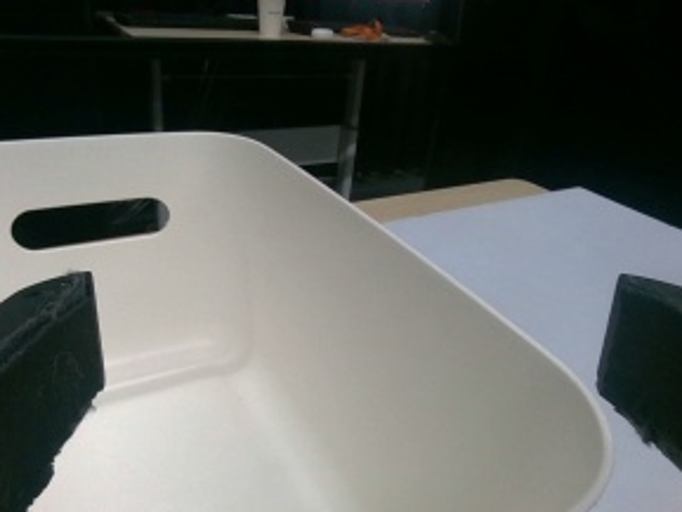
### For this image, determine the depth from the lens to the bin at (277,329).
12.0 inches.

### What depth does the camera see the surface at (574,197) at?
27.2 inches.

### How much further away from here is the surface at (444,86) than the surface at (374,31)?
11.3 inches.

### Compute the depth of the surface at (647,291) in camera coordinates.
3.3 inches.

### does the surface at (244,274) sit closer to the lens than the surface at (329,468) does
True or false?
False.

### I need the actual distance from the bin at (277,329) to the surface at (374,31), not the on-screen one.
55.4 inches.

